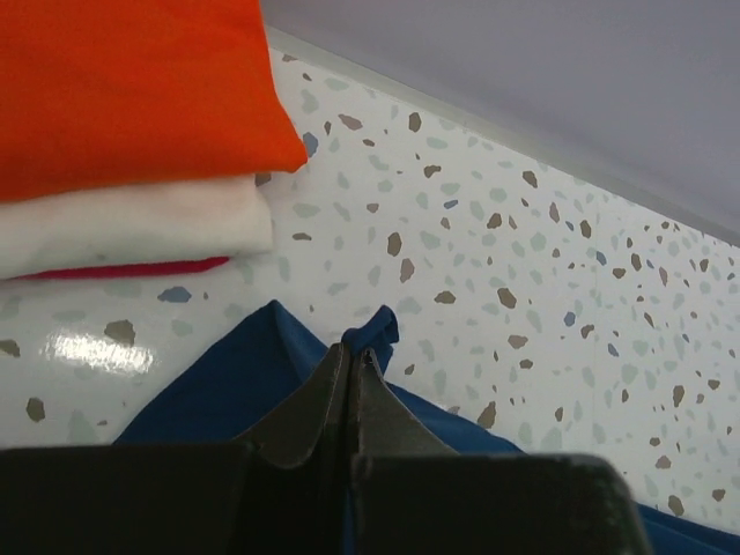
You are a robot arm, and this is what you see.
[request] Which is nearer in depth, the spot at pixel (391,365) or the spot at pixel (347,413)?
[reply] The spot at pixel (347,413)
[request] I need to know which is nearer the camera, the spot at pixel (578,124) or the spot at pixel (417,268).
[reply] The spot at pixel (417,268)
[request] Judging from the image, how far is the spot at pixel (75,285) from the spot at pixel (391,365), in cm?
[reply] 21.5 centimeters
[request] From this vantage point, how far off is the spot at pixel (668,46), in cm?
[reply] 34.0 centimeters
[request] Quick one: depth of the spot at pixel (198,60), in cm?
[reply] 27.0 centimeters
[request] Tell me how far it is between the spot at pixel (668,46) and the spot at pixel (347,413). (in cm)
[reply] 39.5 centimeters
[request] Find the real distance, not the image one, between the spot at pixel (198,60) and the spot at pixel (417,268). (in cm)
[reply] 21.1 centimeters
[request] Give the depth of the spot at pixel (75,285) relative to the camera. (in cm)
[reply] 27.3 centimeters
